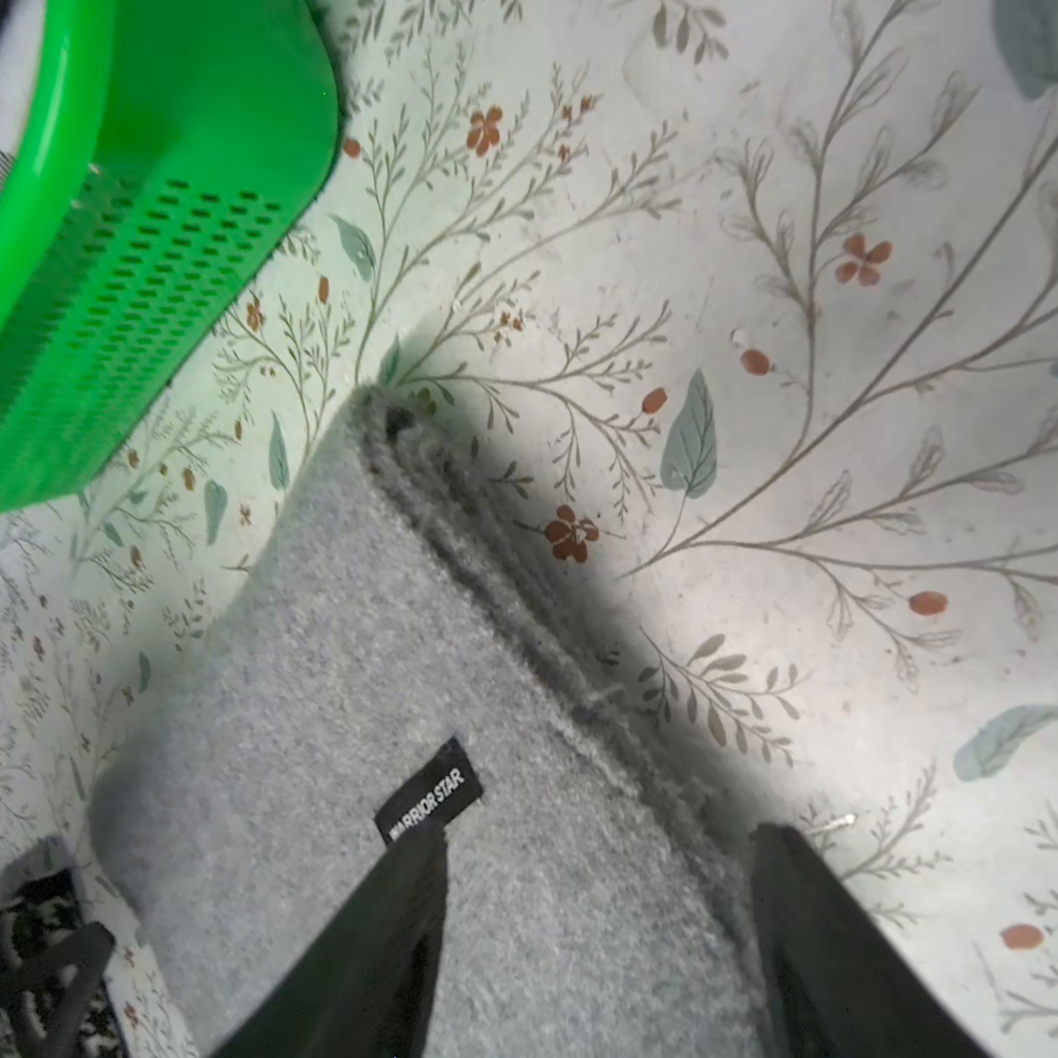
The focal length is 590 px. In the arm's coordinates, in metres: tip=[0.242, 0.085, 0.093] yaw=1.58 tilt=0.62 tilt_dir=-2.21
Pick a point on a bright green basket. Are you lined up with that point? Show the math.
Bright green basket: pixel (182, 130)
Going straight down, the gripper lands at: (761, 680)
Error right in the image ≈ -0.160 m
Error up in the image ≈ 0.147 m
Image right, in the arm's axes = (cos(yaw), sin(yaw)) = (cos(1.58), sin(1.58)) = (-0.009, 1.000)
Image up, in the arm's axes = (-sin(yaw), cos(yaw)) = (-1.000, -0.009)
Move = error right * image right + error up * image up = -0.160 * (-0.009, 1.000) + 0.147 * (-1.000, -0.009) = (-0.146, -0.161) m
Goal = tip + move = (0.242, 0.085) + (-0.146, -0.161) = (0.096, -0.076) m
Distance to move = sqrt((-0.146)^2 + (-0.161)^2) = 0.217 m
Lined up (within 0.02 m)? 0.217 >= 0.02, so no
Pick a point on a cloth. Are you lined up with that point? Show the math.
Cloth: pixel (393, 637)
Going straight down, the gripper lands at: (761, 680)
Error right in the image ≈ -0.100 m
Error up in the image ≈ 0.008 m
Image right, in the arm's axes = (cos(yaw), sin(yaw)) = (cos(1.58), sin(1.58)) = (-0.009, 1.000)
Image up, in the arm's axes = (-sin(yaw), cos(yaw)) = (-1.000, -0.009)
Move = error right * image right + error up * image up = -0.100 * (-0.009, 1.000) + 0.008 * (-1.000, -0.009) = (-0.007, -0.100) m
Goal = tip + move = (0.242, 0.085) + (-0.007, -0.100) = (0.235, -0.015) m
Distance to move = sqrt((-0.007)^2 + (-0.100)^2) = 0.100 m
Lined up (within 0.02 m)? 0.100 >= 0.02, so no
